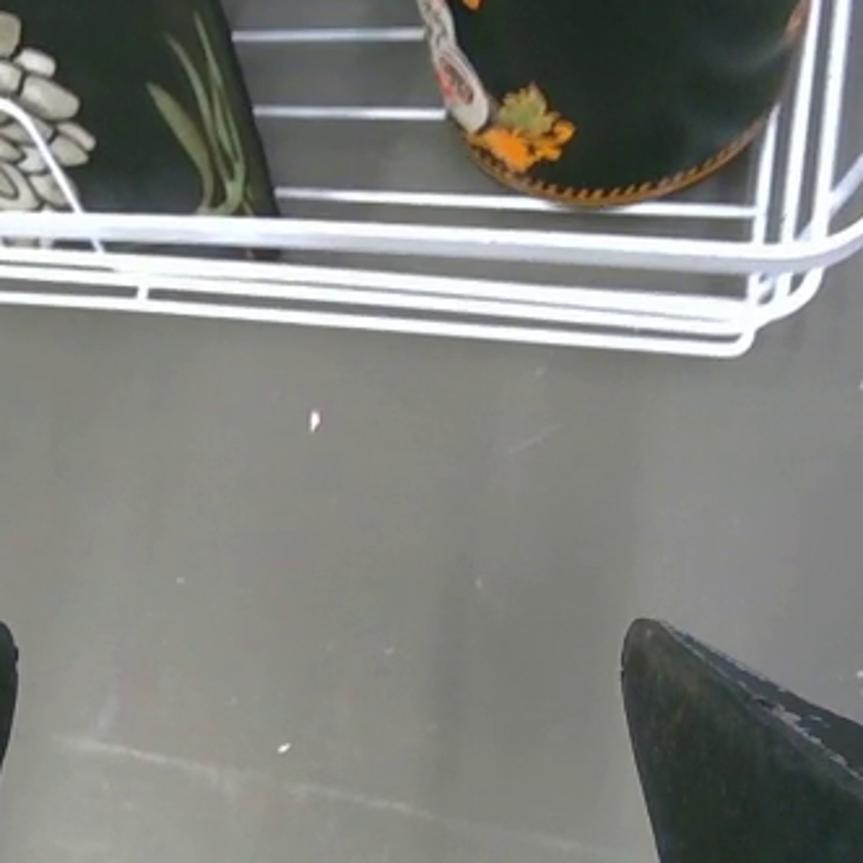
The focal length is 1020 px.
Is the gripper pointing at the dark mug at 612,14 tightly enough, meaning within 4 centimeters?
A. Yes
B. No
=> B.
